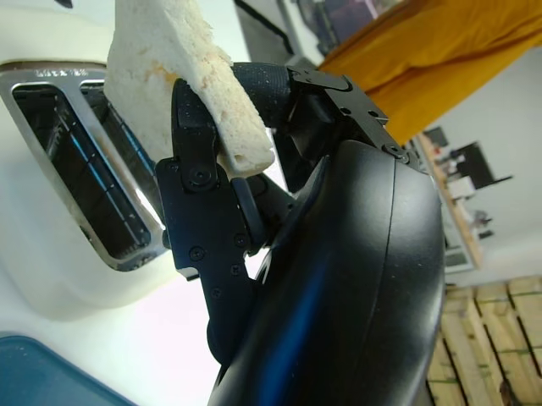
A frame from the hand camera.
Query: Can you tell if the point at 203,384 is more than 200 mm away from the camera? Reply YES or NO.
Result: YES
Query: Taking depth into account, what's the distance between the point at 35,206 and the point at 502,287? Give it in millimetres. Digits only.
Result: 3515
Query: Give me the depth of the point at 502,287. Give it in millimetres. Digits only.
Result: 2451
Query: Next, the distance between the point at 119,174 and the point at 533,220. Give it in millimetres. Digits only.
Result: 3815
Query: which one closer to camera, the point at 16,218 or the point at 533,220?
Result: point at 16,218
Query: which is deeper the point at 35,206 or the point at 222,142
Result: point at 35,206
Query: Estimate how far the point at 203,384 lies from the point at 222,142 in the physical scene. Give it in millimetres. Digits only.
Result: 351
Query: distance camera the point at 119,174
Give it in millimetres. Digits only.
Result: 185
